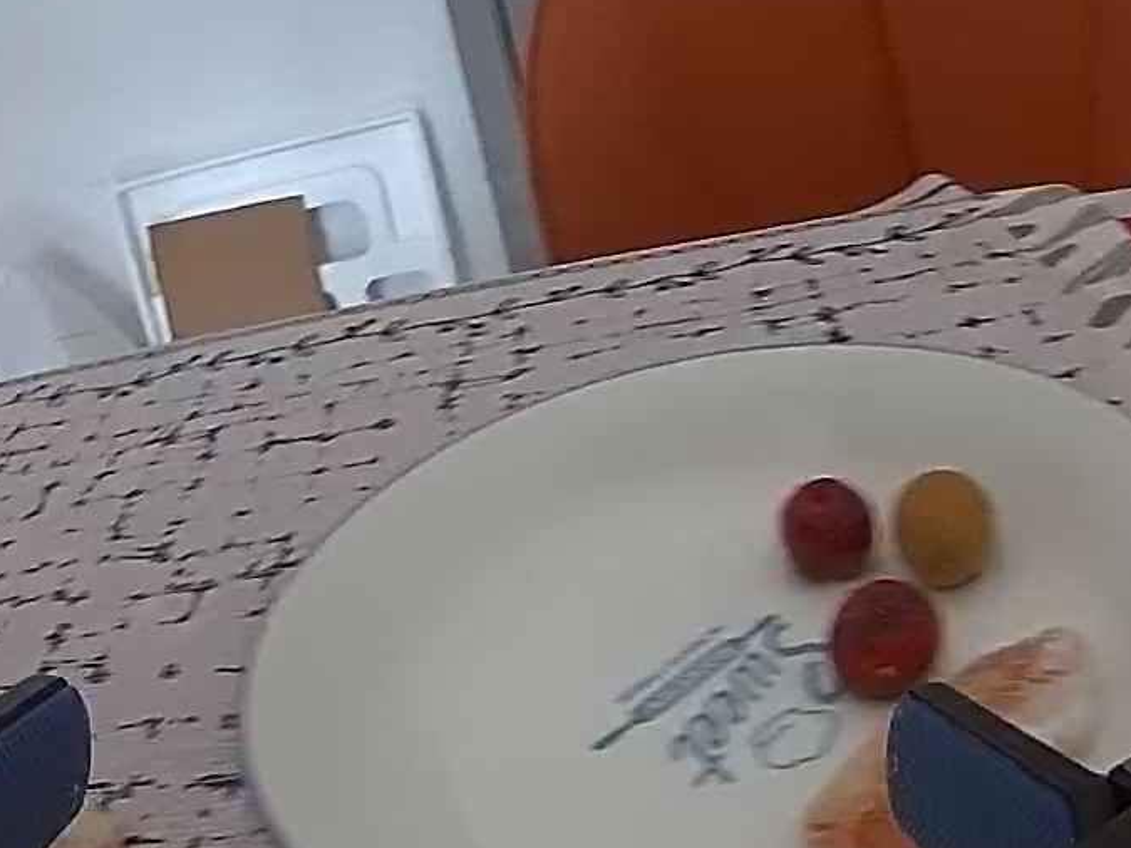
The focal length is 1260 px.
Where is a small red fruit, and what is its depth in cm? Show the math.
Location: (823, 520)
Edges: (826, 478), (826, 582)
Apparent span = 582 - 478 = 104 px
Real span ≈ 2.5 cm
Distance from the camera = focal length * real span / apparent span = 1260 * 2.5 / 104 = 30.3 cm
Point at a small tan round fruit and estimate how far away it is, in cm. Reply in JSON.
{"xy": [944, 520], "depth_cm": 26.9}
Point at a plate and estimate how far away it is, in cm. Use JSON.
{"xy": [543, 716], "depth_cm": 27.5}
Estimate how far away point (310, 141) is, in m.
1.755
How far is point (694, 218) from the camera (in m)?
0.706
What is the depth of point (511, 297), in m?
0.510
